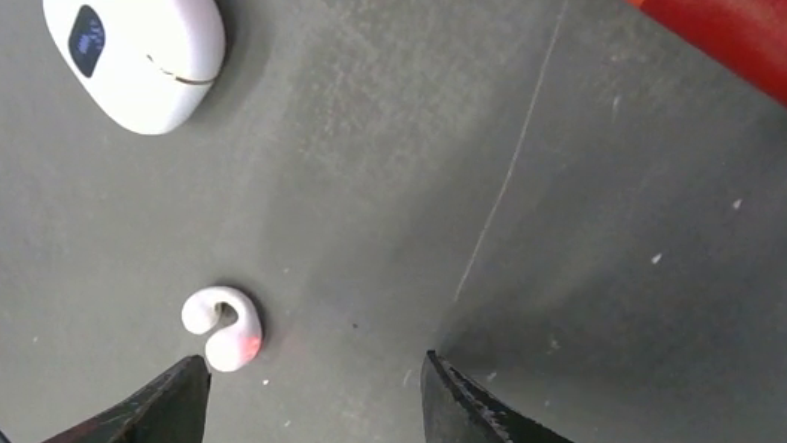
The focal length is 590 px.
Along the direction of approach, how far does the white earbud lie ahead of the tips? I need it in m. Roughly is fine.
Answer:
About 0.02 m.
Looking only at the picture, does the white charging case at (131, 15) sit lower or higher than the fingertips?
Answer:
Higher.
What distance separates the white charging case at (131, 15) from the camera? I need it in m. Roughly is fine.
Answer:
About 0.14 m.
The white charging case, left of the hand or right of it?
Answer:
Left.
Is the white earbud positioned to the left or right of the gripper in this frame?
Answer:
Left.
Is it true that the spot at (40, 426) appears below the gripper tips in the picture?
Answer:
Yes.
